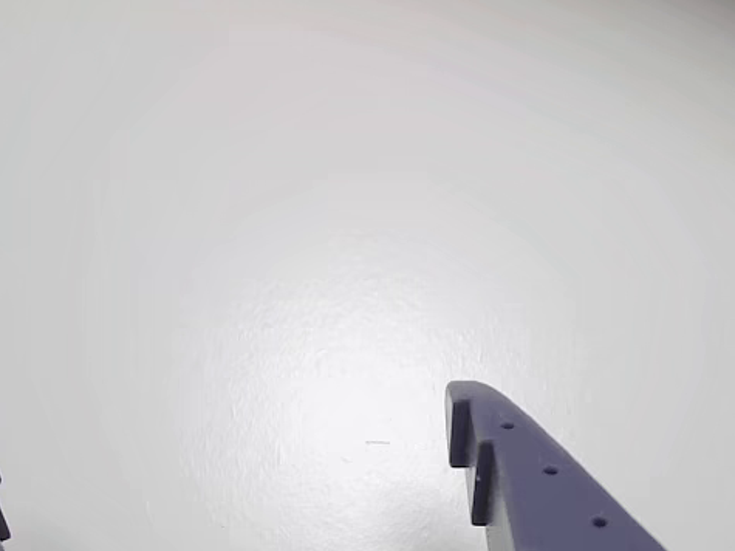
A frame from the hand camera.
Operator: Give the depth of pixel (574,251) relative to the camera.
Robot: The depth is 8.3 in.
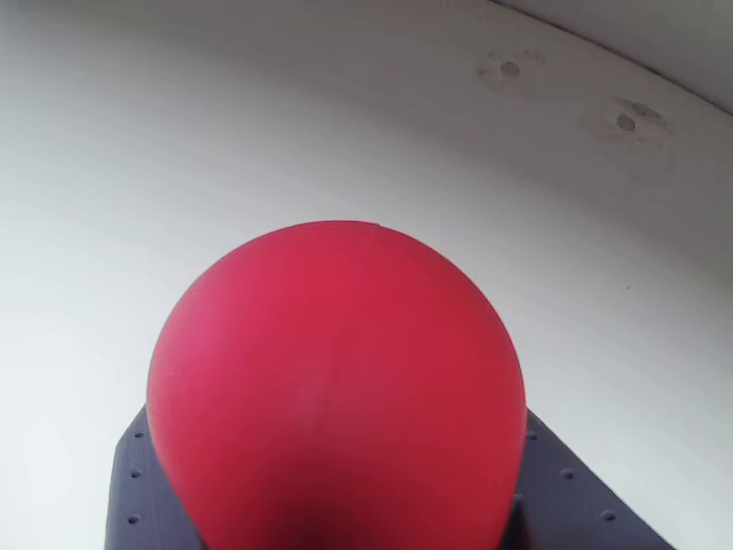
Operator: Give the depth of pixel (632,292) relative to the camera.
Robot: The depth is 5.7 in.
